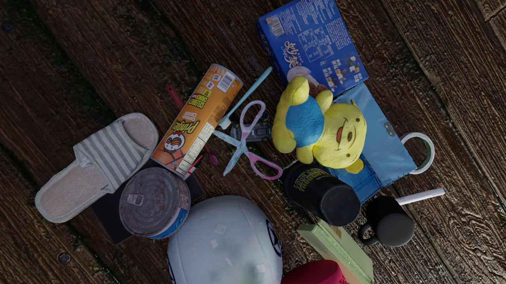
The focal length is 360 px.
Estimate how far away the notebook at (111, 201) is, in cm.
74.1
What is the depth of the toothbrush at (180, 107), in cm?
74.1
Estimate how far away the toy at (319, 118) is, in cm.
69.1
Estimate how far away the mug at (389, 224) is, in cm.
78.0
